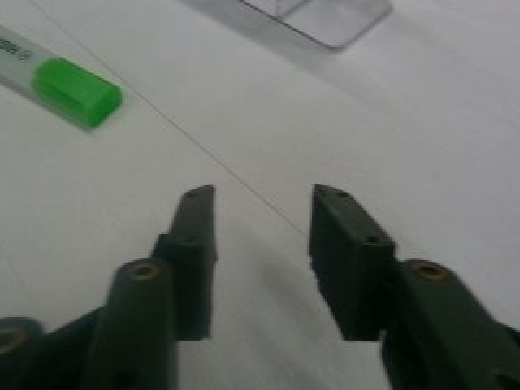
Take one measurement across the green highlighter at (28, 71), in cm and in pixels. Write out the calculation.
True size ~ 2.3 cm
Opposite edges: (21, 86), (41, 47)
Size in pixels = sqrt((41 - 21)**2 + (86 - 47)**2) = 44 px
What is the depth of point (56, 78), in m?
0.17
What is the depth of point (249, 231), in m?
0.14
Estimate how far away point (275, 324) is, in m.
0.13
